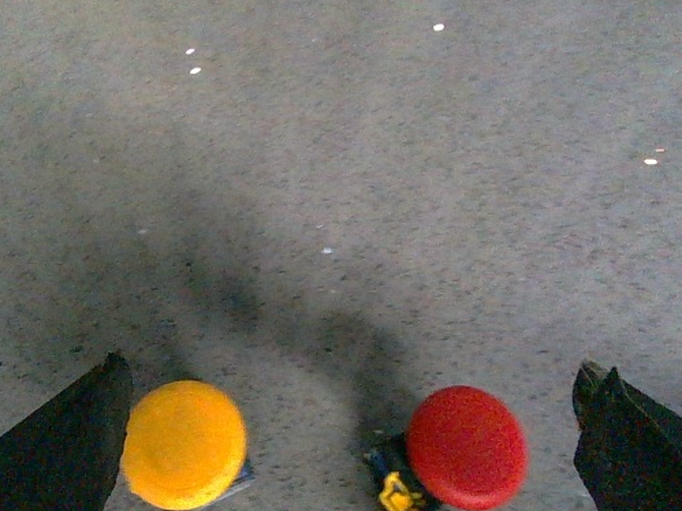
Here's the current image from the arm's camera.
pre-approach gripper alignment for the yellow button (inches; count left and up as positive): (1.6, -2.2)
sensor-to-yellow button distance (inches): 6.2
